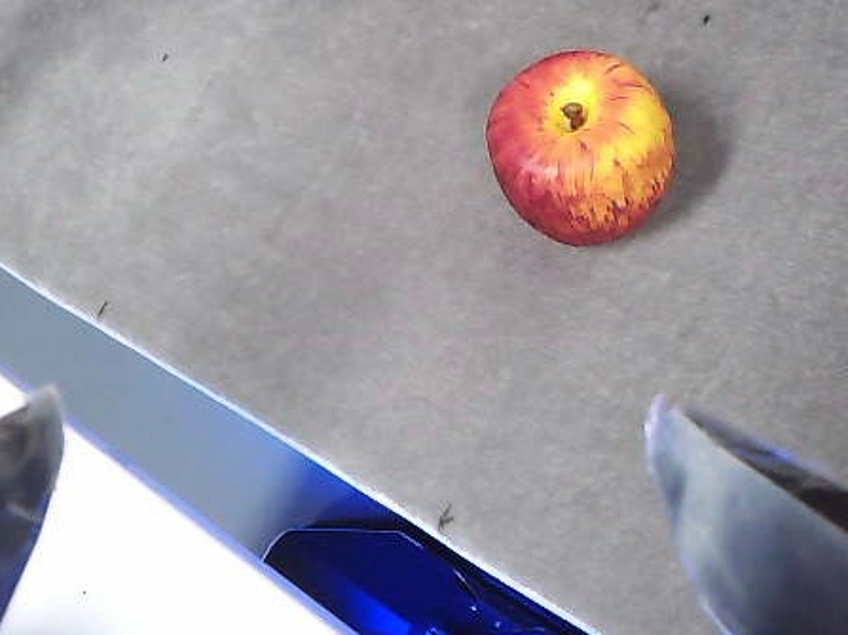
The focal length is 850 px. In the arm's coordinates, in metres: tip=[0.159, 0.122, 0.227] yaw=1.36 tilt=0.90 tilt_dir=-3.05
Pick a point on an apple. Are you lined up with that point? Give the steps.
Apple: at (581, 146)
Spot straight below the gripper: (563, 583)
Offset right in the image ~ 0.030 m
Offset up in the image ~ 0.141 m
Image right, in the arm's axes = (cos(yaw), sin(yaw)) = (cos(1.36), sin(1.36)) = (0.209, 0.978)
Image up, in the arm's axes = (-sin(yaw), cos(yaw)) = (-0.978, 0.209)
Move = offset right * image right + offset up * image up = 0.030 * (0.209, 0.978) + 0.141 * (-0.978, 0.209) = (-0.132, 0.059) m
Goal = tip + move = (0.159, 0.122) + (-0.132, 0.059) = (0.027, 0.181) m
Length of the move = sqrt((-0.132)**2 + 0.059**2) = 0.145 m
Lined up (within 0.02 m)? 0.145 >= 0.02, so no
